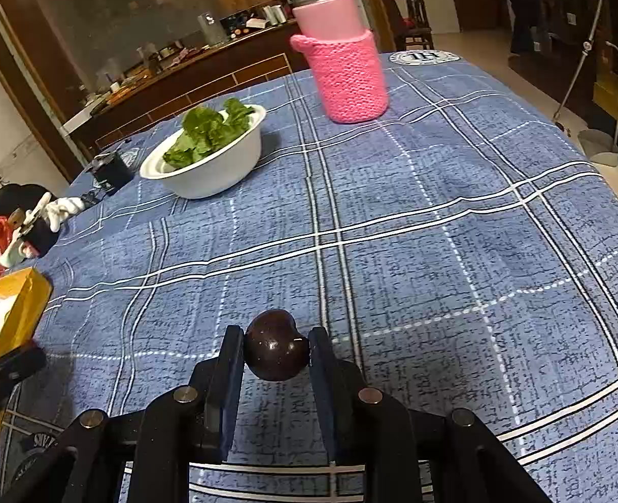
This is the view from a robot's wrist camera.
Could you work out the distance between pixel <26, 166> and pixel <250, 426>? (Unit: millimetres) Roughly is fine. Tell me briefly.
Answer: The 3D distance between pixel <26, 166> and pixel <250, 426> comes to 2015 mm.
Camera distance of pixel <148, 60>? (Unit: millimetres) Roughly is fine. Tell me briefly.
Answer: Pixel <148, 60> is at a depth of 1071 mm.
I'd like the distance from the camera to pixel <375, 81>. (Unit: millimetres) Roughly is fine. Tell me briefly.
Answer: Relative to the camera, pixel <375, 81> sits at a depth of 300 mm.
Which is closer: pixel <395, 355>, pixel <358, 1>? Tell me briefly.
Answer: Out of pixel <395, 355> and pixel <358, 1>, closest to the camera is pixel <395, 355>.
